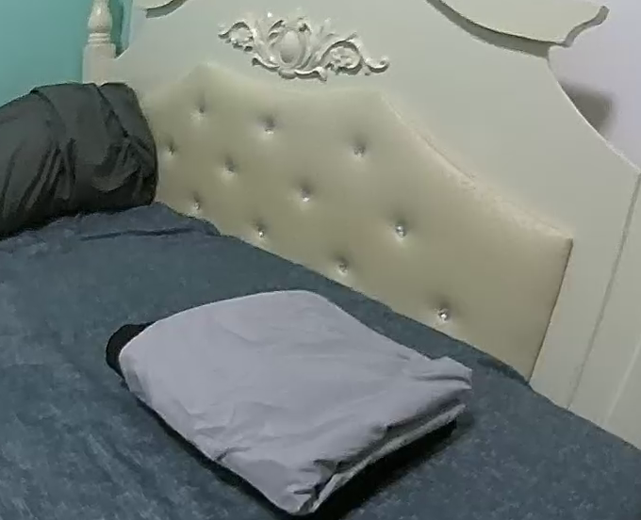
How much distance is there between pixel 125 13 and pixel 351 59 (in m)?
0.86

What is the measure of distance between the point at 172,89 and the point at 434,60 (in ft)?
2.00

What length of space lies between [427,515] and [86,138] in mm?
995

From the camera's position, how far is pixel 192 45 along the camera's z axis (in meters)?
1.12

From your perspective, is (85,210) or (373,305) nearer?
(373,305)

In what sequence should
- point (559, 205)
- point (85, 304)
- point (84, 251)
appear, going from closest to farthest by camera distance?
point (559, 205) → point (85, 304) → point (84, 251)

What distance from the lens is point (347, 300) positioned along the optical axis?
0.92m

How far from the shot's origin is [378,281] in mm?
917

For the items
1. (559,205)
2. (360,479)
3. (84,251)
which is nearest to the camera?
(360,479)

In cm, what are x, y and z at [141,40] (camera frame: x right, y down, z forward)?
(-40.4, -52.4, 124.0)

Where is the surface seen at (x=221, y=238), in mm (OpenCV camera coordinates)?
(-189, -43, 1114)

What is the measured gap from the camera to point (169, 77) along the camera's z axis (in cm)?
119.3

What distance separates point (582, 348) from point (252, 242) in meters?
0.63

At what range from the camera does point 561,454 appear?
611mm

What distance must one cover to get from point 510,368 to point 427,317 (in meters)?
0.15

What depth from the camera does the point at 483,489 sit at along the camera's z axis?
56.0cm

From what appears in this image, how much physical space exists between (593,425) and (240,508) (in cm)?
45.7

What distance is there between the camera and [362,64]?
86.7cm

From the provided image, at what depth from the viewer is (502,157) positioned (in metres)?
0.75

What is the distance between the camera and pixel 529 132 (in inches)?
28.27

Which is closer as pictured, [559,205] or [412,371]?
[412,371]

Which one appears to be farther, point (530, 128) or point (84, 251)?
point (84, 251)

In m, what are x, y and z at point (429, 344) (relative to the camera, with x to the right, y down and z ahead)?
(0.157, 0.119, 0.818)
